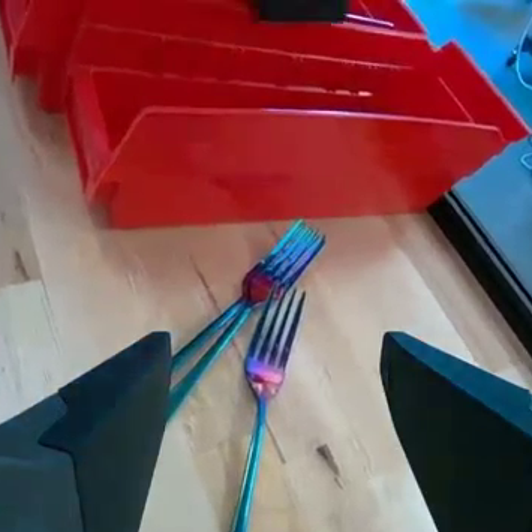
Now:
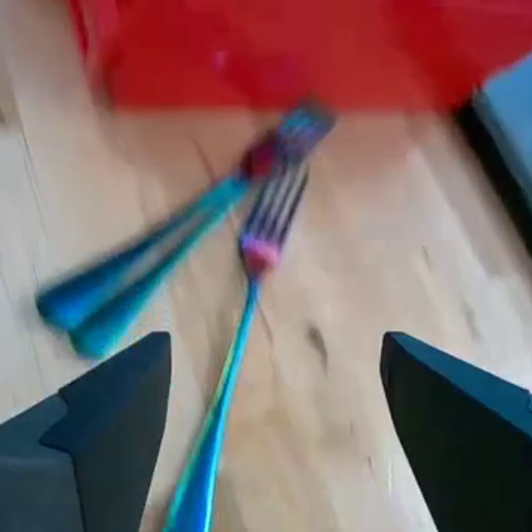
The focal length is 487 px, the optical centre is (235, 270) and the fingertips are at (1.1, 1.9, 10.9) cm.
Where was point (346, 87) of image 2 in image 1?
[328, 198]
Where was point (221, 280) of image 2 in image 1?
[230, 407]
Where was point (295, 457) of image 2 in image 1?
out of view
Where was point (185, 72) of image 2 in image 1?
[178, 196]
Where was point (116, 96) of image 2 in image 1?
[115, 220]
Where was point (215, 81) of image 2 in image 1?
[206, 202]
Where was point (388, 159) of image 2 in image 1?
[374, 261]
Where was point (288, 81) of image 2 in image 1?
[273, 196]
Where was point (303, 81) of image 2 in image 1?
[287, 195]
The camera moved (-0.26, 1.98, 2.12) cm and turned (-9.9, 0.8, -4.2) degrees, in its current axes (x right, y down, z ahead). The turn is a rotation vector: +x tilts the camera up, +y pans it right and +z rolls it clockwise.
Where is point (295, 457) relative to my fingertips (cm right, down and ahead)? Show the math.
Same point in image 1: out of view, so can't triangulate
Estimated depth ≈ 21.8 cm
Right of the camera = (x - centre x) × depth / focal length = (295 - 235) × 21.8 / 487 = 2.7 cm
Down from the camera = (y - centre y) × depth / focal length = (457 - 270) × 21.8 / 487 = 8.4 cm
Offset = (right, down, depth) - fingertips = (2.7, 8.4, 21.8) - (1.1, 1.9, 10.9) = (1.6, 6.5, 10.9) cm
Is that point where the fingertips would close? no
